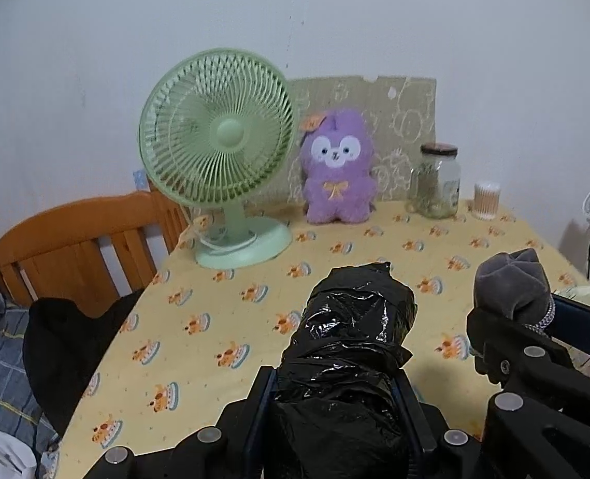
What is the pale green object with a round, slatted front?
An electric fan.
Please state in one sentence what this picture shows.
The picture shows a robot gripper with a black plastic-wrapped object in front of a table that holds a green fan, a purple plush toy and a glass jar.
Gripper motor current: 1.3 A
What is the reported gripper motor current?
1.3 A
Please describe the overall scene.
A table covered with a yellow patterned cloth stands against a plain, pale wall, with a green fan, a purple plush toy, a glass jar and a small container of white-tipped sticks towards its back. A wooden chair with dark and checked fabric is on the left. Black gripper parts and an object wrapped in shiny black plastic occupy the foreground.
Looking at this photo, is point (85,252) or point (159,129) farther from where the picture was taken?
point (85,252)
Compute the depth of point (159,226) in camera coordinates. Give it in centimetres. Number only.
70.3
